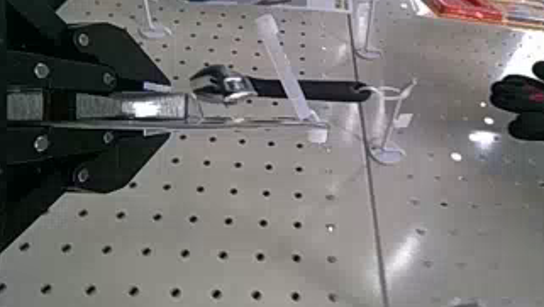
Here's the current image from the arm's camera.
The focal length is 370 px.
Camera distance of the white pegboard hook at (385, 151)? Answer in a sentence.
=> Relative to the camera, the white pegboard hook at (385, 151) sits at a depth of 38.1 cm.
